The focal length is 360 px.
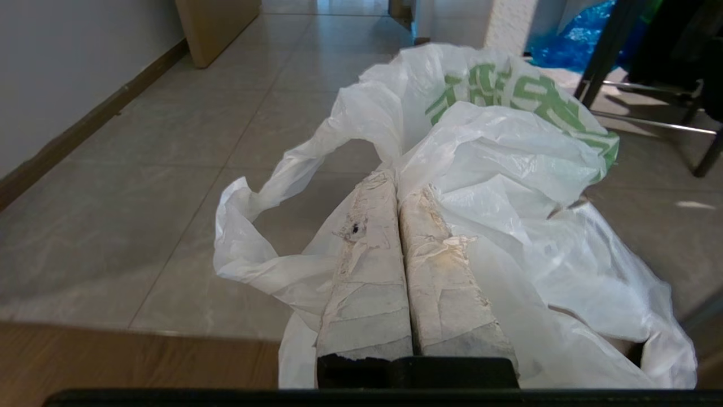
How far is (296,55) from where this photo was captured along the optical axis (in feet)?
6.722

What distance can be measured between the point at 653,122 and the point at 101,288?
201.0 cm

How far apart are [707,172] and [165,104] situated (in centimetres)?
215.4

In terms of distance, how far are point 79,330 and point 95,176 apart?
62.9 centimetres

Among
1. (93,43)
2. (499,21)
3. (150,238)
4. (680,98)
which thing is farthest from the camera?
(680,98)

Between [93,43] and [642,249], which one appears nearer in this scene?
[642,249]

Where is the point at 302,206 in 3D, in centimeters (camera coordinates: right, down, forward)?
(-18.4, 0.3, 112.9)

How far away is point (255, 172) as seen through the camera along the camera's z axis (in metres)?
1.258

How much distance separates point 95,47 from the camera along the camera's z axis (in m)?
1.449

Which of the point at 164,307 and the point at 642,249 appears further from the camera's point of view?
the point at 642,249

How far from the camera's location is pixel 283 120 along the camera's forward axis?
1.519m

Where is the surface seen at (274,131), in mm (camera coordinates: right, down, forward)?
(-349, -292, 1451)

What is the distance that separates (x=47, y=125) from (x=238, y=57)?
1.035 metres

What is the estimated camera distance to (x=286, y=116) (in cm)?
154.4

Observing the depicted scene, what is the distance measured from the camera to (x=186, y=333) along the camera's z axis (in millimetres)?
826

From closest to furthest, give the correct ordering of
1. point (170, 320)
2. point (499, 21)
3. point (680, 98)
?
point (499, 21), point (170, 320), point (680, 98)

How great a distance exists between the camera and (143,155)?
1331 millimetres

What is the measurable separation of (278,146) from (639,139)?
144.4 centimetres

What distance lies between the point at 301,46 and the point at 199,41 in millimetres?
575

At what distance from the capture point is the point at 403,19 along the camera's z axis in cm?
253.5

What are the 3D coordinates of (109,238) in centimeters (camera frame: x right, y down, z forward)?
(-71.6, 9.4, 103.1)

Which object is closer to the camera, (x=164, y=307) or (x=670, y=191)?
(x=164, y=307)

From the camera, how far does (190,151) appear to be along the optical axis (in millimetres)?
1356
